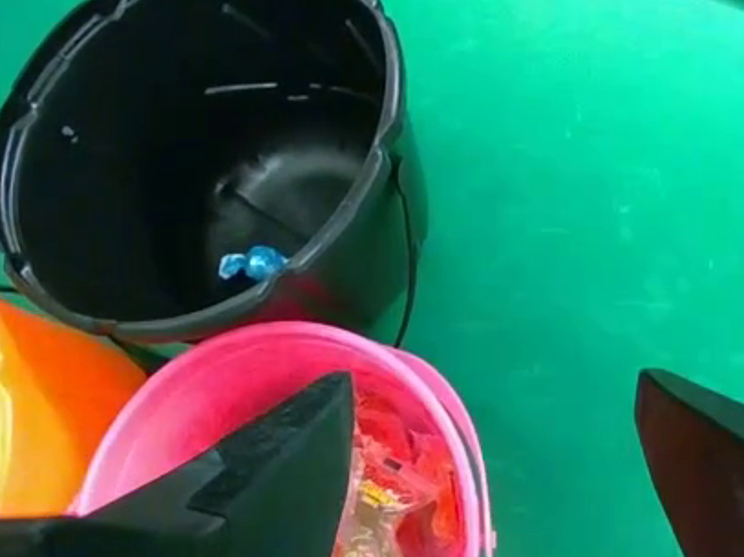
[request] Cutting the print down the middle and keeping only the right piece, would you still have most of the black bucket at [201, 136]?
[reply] No
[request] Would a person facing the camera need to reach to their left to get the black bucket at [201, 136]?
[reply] No
